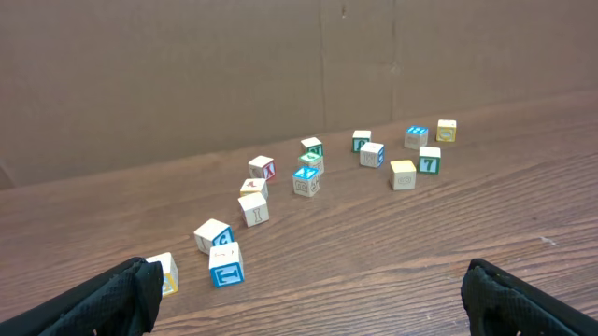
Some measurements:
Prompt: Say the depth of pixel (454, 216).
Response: About 370 mm.

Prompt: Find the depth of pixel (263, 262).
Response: About 337 mm.

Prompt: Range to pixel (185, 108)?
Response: About 587 mm.

